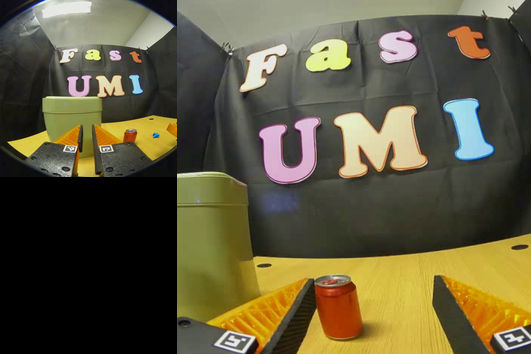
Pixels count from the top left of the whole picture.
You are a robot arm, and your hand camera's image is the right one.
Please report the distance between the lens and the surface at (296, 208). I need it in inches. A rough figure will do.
39 in
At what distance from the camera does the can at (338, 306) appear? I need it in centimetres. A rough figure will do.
30 cm
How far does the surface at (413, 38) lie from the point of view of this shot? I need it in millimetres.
1059 mm
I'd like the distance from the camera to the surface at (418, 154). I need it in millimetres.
922 mm
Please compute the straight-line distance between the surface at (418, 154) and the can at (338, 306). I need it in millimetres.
745 mm
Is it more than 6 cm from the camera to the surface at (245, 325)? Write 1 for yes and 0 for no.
1
